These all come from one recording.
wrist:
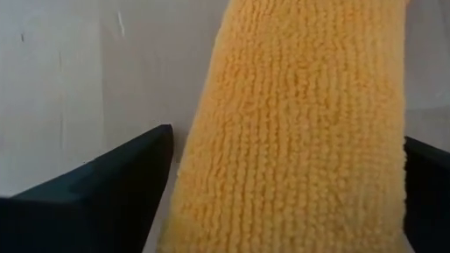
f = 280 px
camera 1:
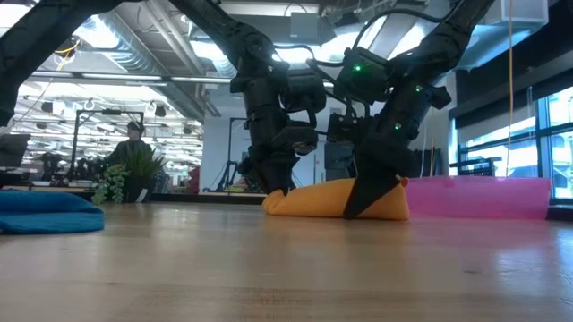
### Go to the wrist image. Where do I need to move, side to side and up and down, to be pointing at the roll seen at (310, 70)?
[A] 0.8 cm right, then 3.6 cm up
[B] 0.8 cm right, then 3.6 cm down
A

